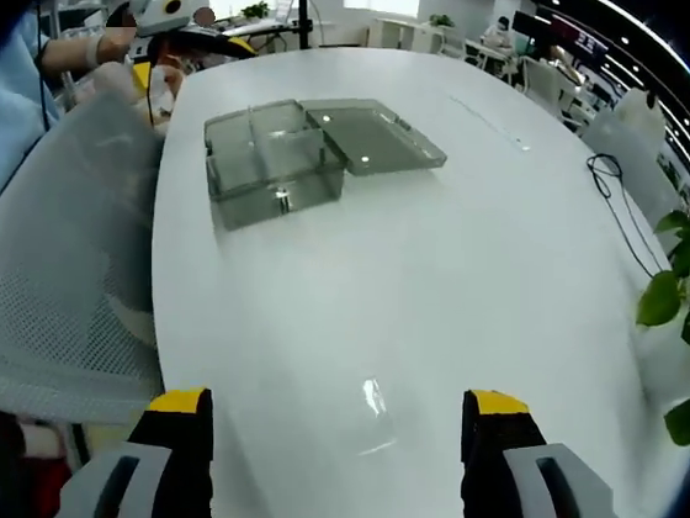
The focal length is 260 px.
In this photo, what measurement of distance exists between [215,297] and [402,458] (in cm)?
17.8

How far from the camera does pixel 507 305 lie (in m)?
0.197

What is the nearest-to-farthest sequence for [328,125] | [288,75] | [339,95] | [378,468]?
1. [378,468]
2. [328,125]
3. [339,95]
4. [288,75]

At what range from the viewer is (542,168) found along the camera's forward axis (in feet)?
1.156

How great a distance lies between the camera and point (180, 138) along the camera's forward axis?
32.0 centimetres

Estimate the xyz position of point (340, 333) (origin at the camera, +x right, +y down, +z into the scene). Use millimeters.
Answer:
(-3, 51, 176)

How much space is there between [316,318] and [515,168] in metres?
0.375

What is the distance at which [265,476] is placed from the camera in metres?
0.116

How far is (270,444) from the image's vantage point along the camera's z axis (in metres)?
0.129

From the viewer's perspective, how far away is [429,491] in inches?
4.50

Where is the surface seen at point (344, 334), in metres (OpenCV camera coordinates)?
(0.000, 0.052, 0.175)

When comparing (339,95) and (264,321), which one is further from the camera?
(339,95)

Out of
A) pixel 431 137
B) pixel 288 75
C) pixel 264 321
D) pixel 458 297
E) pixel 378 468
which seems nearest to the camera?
pixel 378 468

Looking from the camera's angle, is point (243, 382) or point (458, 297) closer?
point (243, 382)

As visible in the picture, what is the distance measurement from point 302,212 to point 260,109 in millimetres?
164

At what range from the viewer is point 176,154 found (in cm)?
29.4

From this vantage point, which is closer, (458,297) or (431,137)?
(458,297)

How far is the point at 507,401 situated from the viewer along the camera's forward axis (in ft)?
0.263

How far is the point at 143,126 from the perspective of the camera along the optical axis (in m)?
0.283

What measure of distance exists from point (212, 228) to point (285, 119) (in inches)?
7.02

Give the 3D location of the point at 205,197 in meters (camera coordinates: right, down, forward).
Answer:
(-0.147, -0.067, 0.243)

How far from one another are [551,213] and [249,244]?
382 mm

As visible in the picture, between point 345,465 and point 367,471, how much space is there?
15mm
